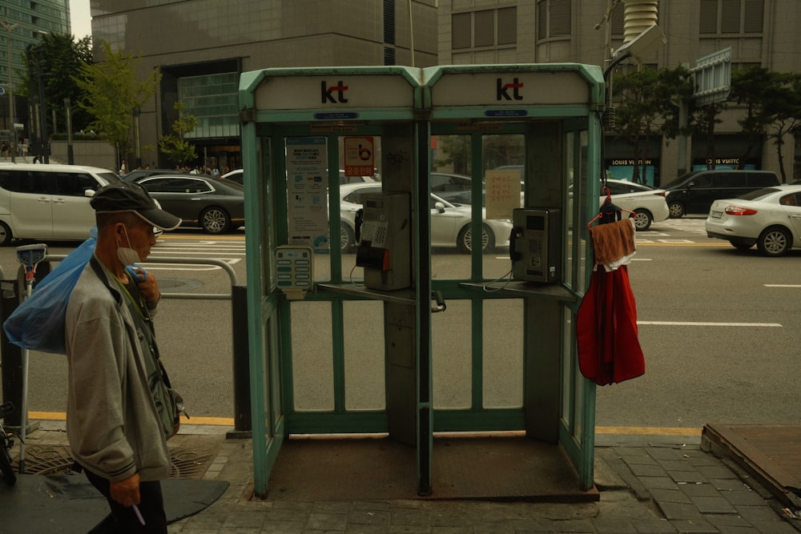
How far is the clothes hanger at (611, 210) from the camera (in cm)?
435.5
